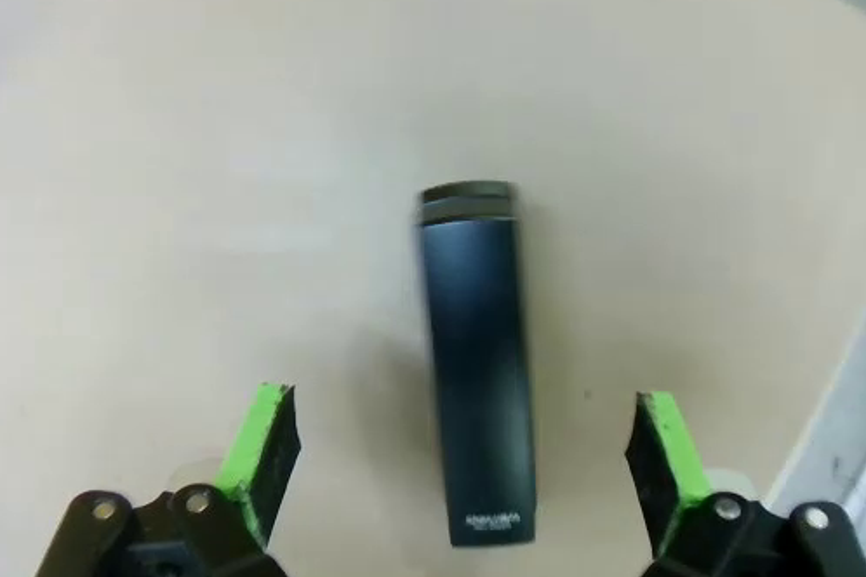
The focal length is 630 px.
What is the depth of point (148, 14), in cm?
22.9
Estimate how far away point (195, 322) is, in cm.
22.8
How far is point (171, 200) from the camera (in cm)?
22.8
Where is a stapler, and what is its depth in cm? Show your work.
Pixel: (480, 364)
Opposite edges: (433, 368), (528, 359)
Size in pixels = sqrt((528 - 433)^2 + (368 - 359)^2) = 95 px
True size ≈ 2.7 cm
Distance from the camera = focal length * true size / size in pixels = 630 * 2.7 / 95 = 17.9 cm
